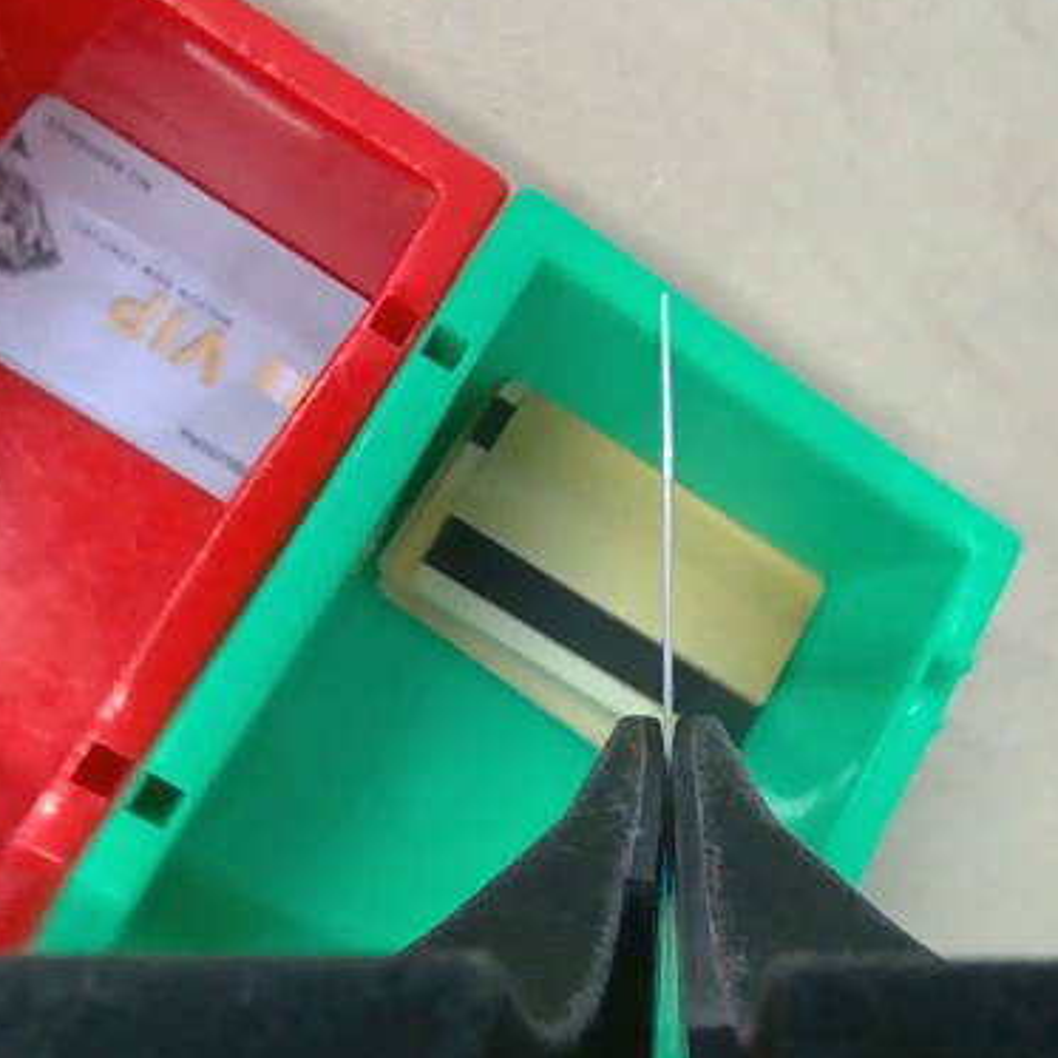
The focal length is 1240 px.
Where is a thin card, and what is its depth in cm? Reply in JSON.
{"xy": [86, 268], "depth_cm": 26.2}
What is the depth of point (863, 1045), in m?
0.03
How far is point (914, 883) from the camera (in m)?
0.32
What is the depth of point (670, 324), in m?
0.23
